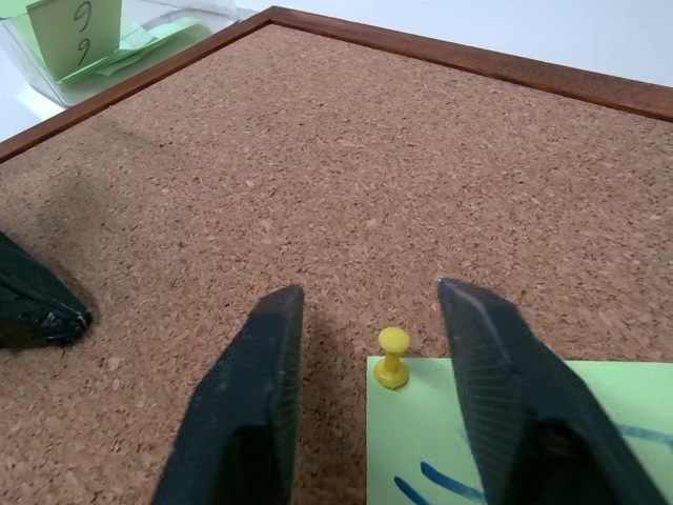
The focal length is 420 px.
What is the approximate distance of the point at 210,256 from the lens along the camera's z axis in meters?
0.133

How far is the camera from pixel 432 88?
17.9 cm

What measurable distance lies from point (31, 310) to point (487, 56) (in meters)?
0.198

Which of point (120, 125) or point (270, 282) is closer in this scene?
point (270, 282)

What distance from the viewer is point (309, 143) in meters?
0.166

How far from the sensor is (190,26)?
289 mm

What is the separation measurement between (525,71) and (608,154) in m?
0.059

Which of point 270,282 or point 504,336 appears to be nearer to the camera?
point 504,336

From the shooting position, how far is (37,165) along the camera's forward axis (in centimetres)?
19.4

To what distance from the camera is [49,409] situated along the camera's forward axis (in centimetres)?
10.6

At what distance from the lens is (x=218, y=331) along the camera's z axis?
113 mm

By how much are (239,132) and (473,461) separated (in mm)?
154

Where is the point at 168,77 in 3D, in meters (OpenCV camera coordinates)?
(-0.094, -0.101, 0.237)

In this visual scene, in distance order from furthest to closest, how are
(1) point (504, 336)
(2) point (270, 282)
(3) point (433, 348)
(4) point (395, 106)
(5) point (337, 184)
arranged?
(4) point (395, 106), (5) point (337, 184), (2) point (270, 282), (3) point (433, 348), (1) point (504, 336)

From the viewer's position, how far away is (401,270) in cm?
11.7

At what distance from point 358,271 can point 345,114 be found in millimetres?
87

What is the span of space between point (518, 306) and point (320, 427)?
2.24 inches

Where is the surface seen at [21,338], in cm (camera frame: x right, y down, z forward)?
(-9.2, 2.5, 12.1)

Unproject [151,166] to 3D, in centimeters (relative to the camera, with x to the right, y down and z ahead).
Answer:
(-7.6, -3.6, 17.6)

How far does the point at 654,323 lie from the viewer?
0.312ft

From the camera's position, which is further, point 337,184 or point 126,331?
point 337,184

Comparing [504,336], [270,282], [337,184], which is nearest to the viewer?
[504,336]

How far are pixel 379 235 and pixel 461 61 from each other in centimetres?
11.1
